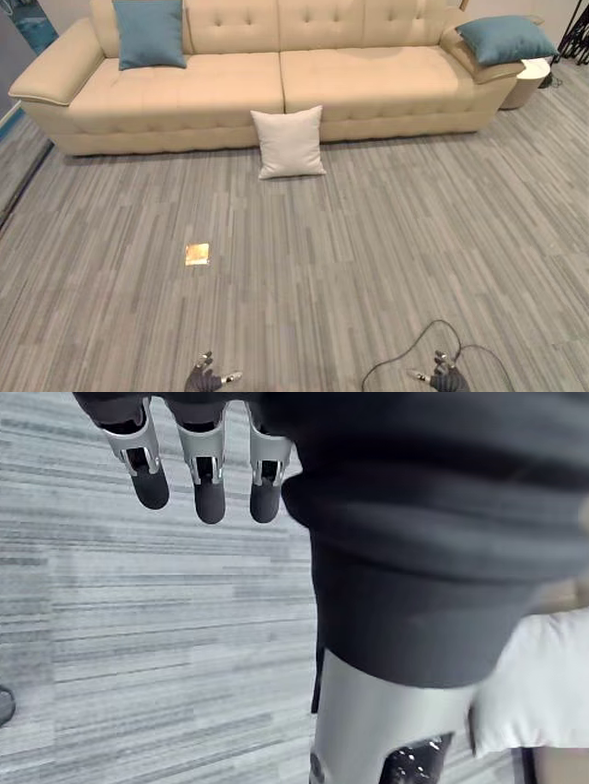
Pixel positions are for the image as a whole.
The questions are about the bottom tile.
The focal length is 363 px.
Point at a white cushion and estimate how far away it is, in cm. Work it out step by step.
Location: (565, 680)
Endpoints: (540, 615), (561, 748)
Size in pixels = √((561 − 540)² + (748 − 615)²) = 135 px
True size ≈ 40.0 cm
Distance = focal length × true size / size in pixels = 363 × 40.0 / 135 = 107.6 cm
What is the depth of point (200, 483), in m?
0.175
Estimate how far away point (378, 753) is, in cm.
8.9
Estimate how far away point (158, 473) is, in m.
0.165
